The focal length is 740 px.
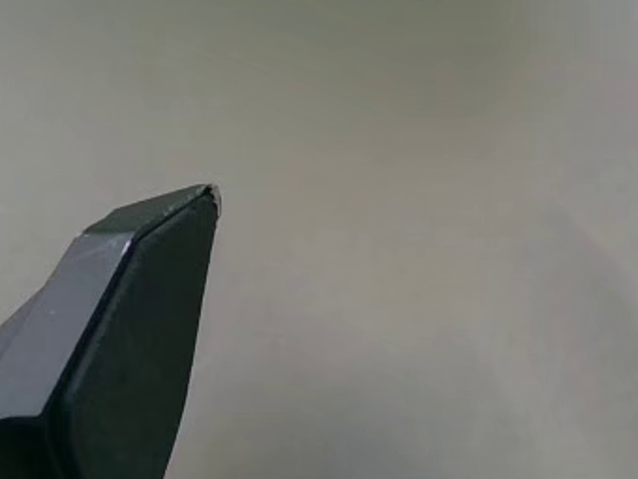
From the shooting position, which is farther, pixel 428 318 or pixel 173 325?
pixel 428 318

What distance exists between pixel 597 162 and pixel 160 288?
4.03 inches

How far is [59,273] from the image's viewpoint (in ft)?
0.248

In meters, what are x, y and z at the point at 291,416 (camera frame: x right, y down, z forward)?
(-0.003, 0.024, 0.104)

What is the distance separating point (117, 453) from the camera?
72 mm

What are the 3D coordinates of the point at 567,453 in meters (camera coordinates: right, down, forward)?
(0.036, 0.031, 0.106)

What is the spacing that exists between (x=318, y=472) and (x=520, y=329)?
4.3 centimetres

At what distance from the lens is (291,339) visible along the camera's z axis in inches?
4.48

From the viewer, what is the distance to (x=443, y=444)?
0.106m

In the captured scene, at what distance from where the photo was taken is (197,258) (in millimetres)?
98

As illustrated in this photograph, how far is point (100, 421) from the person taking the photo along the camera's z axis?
69 millimetres

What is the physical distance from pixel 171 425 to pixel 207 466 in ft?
0.036

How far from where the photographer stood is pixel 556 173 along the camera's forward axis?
14.7 centimetres

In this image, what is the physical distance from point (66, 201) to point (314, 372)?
5.0cm

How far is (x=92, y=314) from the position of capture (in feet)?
0.232

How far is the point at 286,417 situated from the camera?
4.06 inches

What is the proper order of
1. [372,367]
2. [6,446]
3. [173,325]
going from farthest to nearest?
[372,367]
[173,325]
[6,446]

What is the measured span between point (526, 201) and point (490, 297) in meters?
0.026

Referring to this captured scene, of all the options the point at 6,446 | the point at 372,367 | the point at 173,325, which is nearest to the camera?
the point at 6,446

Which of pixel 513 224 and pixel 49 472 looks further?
pixel 513 224

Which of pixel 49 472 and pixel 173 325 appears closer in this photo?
pixel 49 472

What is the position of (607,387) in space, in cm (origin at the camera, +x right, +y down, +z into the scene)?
(4.5, 2.3, 11.4)
